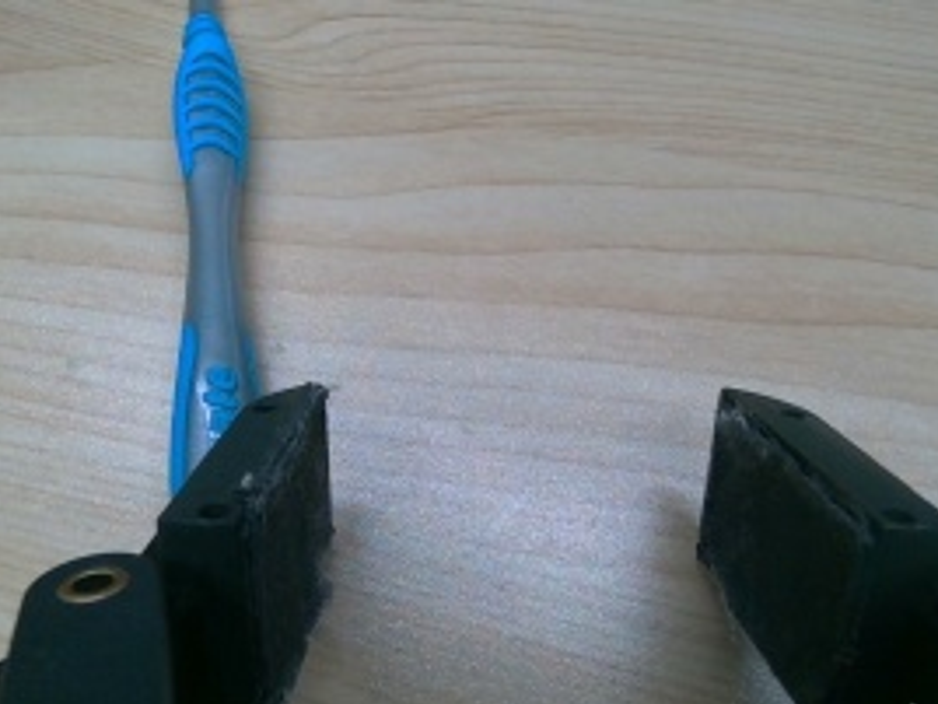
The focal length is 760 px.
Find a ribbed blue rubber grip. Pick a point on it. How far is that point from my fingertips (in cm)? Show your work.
Where the fingertips would meet: at (517, 464), depth ≈ 11.2 cm
Ribbed blue rubber grip: at (208, 110), depth ≈ 13.5 cm
Ahead = object depth - fingertip depth = 13.5 - 11.2 = 2.3 cm
Right of the fingertips ≈ -5.3 cm
Down from the fingertips ≈ -6.2 cm
Straight-line distance = √(ahead² + right² + down²) = √(2.3² + (-5.3)² + (-6.2)²) = 8.5 cm
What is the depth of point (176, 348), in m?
0.124
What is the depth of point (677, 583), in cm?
10.6
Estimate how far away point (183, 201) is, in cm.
14.0
